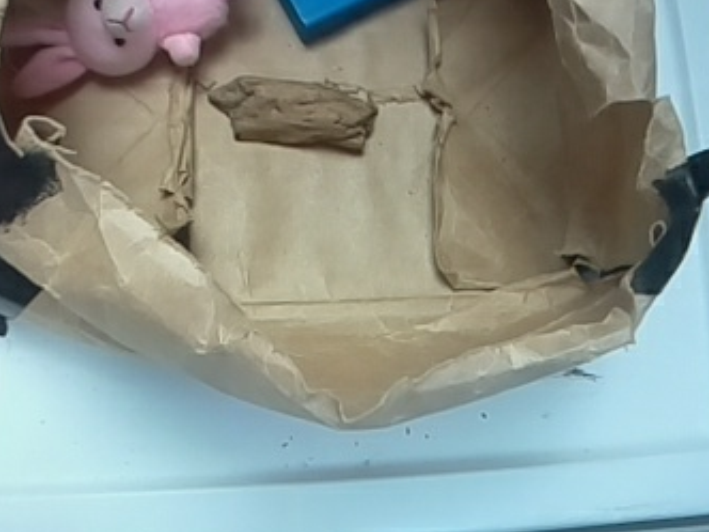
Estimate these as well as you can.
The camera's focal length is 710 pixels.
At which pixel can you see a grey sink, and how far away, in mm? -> Not visible
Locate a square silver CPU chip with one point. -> Not in view
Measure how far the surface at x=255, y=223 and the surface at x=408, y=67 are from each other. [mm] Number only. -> 94
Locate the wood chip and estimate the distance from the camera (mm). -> x=293, y=112, 299 mm
